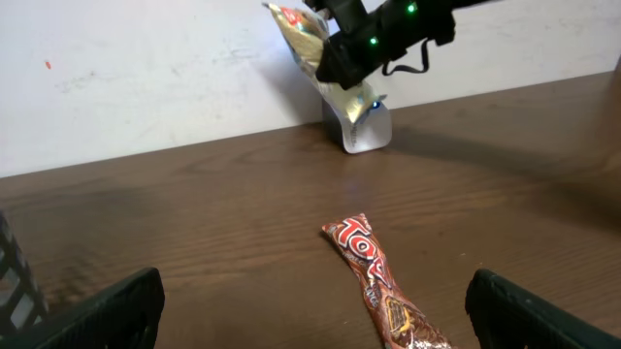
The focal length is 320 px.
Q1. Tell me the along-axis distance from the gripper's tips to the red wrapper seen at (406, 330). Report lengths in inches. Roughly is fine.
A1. 3 inches

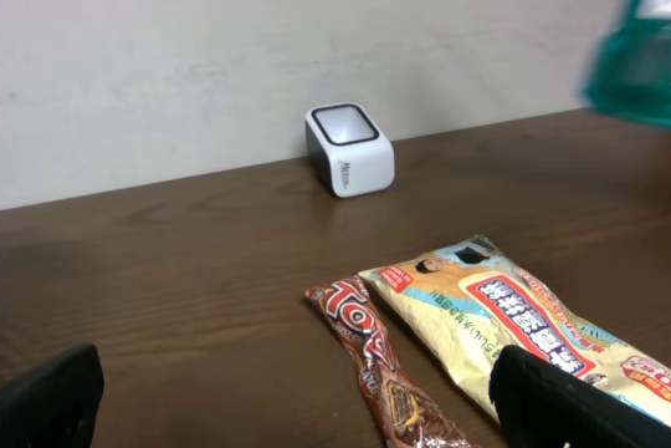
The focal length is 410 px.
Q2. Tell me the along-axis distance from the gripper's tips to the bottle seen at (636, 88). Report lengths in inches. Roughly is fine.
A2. 5 inches

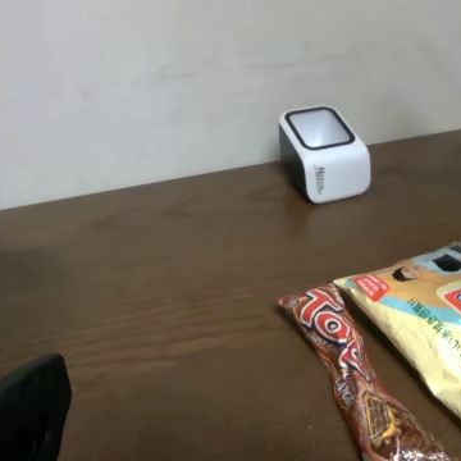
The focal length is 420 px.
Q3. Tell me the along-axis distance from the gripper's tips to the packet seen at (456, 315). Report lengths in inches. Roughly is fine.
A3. 6 inches

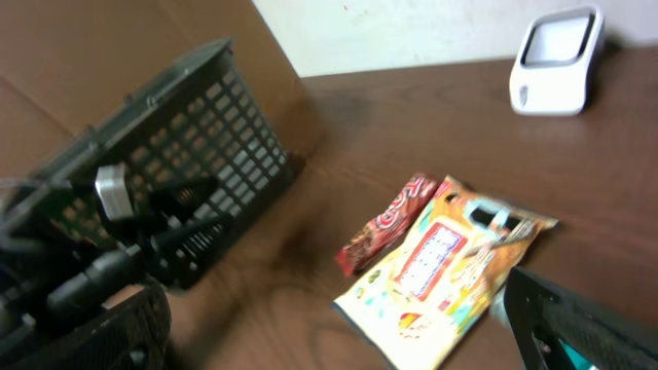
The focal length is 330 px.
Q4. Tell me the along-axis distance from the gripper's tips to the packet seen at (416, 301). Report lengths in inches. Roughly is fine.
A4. 7 inches

